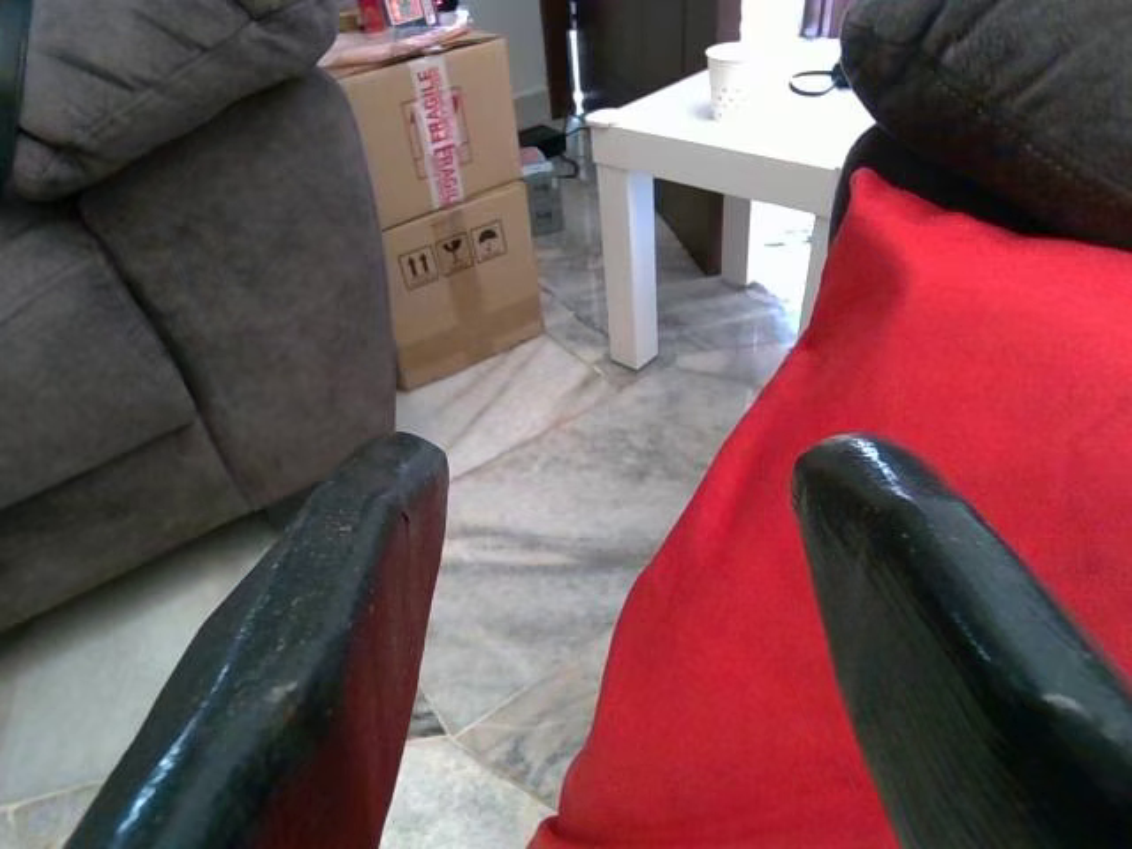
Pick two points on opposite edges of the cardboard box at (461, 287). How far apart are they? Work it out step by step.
Physical size ≈ 21.6 cm
Edge pixels: (450, 209), (473, 363)
Size in pixels = sqrt((473 - 450)^2 + (363 - 209)^2) = 156 px
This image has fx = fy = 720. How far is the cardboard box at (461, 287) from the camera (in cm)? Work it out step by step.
Depth = focal length * physical size / size in pixels = 720 * 21.6 / 156 = 99.7 cm
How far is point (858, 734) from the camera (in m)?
0.08
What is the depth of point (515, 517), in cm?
80.0
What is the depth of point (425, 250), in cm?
89.8
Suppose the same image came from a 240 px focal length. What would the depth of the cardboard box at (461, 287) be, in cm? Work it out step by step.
Depth = focal length * physical size / size in pixels = 240 * 21.6 / 156 = 33.2 cm
